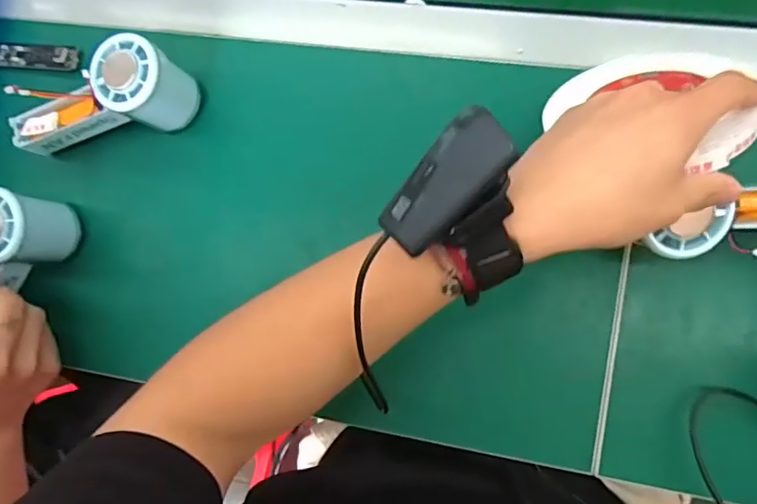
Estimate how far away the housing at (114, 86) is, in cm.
40.9
